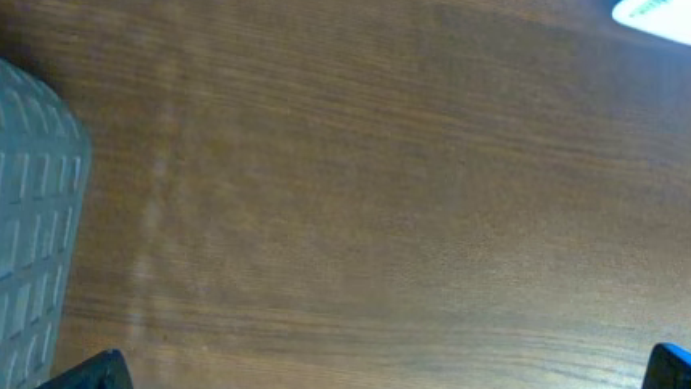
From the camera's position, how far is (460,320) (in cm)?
39.3

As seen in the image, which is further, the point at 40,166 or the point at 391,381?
the point at 391,381

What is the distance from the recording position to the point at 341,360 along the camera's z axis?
394 mm

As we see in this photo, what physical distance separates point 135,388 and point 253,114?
21.7 centimetres

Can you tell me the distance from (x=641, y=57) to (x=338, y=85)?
9.34 inches

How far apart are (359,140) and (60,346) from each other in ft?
0.85

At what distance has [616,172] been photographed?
0.39 meters

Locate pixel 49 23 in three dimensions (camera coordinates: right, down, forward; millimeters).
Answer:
(-207, -120, 384)

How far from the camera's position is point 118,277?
391mm

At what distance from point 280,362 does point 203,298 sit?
7.4 centimetres

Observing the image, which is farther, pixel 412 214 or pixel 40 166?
pixel 412 214

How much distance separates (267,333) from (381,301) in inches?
3.45

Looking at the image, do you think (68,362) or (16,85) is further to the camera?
(68,362)

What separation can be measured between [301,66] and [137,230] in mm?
167

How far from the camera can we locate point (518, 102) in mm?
386

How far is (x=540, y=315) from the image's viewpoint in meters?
0.39

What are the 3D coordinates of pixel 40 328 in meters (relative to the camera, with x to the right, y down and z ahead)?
(-0.187, 0.083, 0.339)

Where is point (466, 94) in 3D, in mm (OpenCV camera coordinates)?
(92, -76, 386)

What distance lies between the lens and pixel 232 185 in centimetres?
38.9

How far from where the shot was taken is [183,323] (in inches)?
15.46

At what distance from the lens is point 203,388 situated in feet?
1.29
